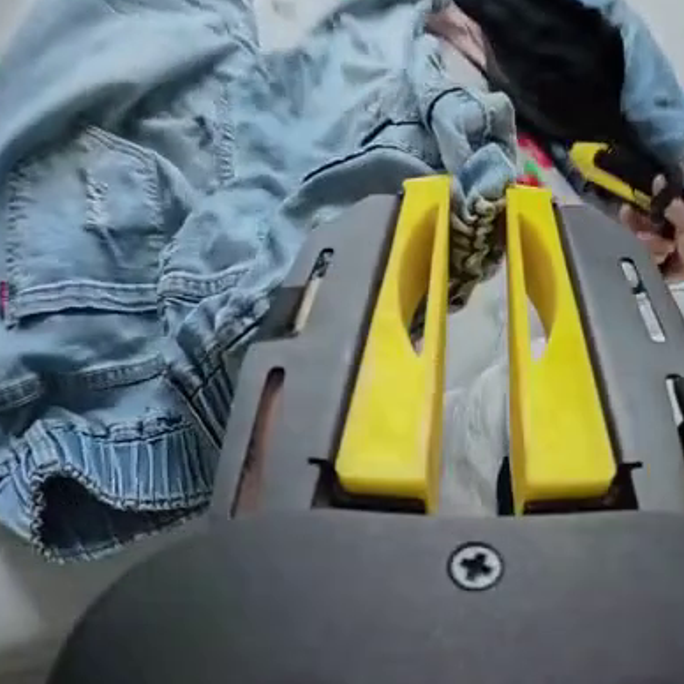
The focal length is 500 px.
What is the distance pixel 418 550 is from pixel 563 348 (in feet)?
0.134

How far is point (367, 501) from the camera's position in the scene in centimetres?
7.3

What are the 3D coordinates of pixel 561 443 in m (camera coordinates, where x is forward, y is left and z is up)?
(0.068, -0.030, -0.016)

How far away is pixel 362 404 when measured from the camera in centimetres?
7.9

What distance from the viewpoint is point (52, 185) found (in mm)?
336

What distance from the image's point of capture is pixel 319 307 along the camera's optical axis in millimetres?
91

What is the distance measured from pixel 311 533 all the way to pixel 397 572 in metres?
0.011

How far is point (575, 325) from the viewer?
0.259 ft

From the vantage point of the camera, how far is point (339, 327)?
0.285 ft

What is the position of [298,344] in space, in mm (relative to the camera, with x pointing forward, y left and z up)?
(86, 7, -1)

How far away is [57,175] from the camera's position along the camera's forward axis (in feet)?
1.123

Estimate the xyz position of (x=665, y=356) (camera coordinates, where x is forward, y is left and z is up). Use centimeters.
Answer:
(7.1, -5.2, -0.5)

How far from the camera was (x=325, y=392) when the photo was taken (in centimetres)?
8.0

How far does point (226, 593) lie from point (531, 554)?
3.5cm

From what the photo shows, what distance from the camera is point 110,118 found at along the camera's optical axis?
37.2 centimetres
